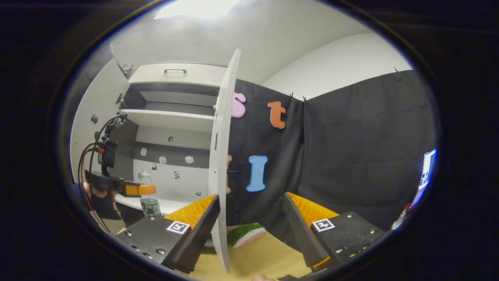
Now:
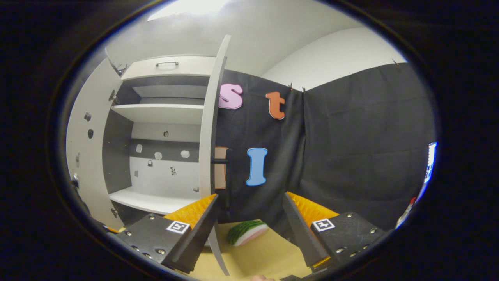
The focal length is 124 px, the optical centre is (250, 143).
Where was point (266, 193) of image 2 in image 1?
[265, 199]
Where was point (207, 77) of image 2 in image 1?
[215, 87]
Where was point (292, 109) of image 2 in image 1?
[292, 118]
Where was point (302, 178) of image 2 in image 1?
[300, 185]
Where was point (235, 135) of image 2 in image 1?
[237, 143]
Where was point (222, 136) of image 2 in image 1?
hidden
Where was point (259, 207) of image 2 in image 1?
[257, 212]
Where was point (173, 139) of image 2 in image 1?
[178, 145]
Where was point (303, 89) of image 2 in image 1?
[303, 99]
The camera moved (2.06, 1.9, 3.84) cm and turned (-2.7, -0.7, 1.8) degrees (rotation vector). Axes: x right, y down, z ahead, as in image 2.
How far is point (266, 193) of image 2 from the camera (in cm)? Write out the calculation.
Match in image 1: (265, 199)
Lens distortion: too large to triangulate
Estimated depth ≈ 87.5 cm
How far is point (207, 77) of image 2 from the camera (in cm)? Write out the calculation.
Match in image 1: (215, 87)
Lens distortion: too large to triangulate
Estimated depth ≈ 42.5 cm
